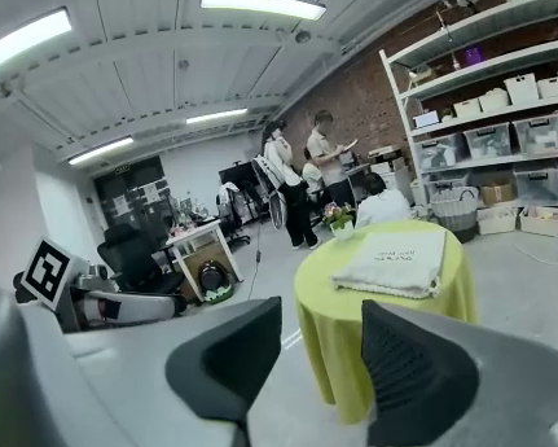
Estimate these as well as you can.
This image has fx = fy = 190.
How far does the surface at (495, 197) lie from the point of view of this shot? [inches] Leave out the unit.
43

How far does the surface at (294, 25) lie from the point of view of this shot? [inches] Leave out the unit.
72

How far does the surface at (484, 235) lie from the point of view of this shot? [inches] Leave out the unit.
43

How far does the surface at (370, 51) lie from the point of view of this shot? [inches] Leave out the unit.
78

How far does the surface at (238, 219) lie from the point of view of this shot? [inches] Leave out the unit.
145

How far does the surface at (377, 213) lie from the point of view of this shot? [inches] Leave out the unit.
46

